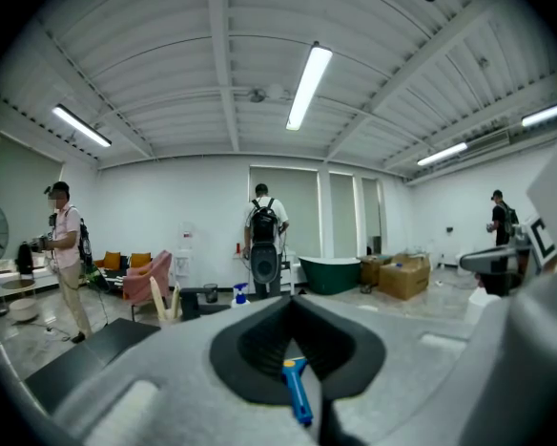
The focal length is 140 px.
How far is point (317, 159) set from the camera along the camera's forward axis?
306.8cm

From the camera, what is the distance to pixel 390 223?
3.205 meters

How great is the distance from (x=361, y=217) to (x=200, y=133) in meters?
3.739

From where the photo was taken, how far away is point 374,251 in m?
3.376

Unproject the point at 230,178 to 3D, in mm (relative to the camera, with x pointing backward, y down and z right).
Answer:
(-2711, -882, -949)

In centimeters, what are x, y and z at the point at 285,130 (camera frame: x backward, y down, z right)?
(-224.5, -160.1, 11.0)

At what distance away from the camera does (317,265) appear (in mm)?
2230

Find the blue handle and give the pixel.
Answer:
[297,392]

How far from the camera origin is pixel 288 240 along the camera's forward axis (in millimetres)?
2858

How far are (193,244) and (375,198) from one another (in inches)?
172.09

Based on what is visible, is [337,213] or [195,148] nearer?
[195,148]

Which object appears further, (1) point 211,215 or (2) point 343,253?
(2) point 343,253

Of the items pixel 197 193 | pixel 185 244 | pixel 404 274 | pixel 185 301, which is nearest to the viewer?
pixel 185 301

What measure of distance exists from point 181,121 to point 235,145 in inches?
38.23

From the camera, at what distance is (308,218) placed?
302.1cm

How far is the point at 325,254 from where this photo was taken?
288.5 centimetres

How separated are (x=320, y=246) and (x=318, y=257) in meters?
0.237

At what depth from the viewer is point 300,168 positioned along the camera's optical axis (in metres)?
3.027
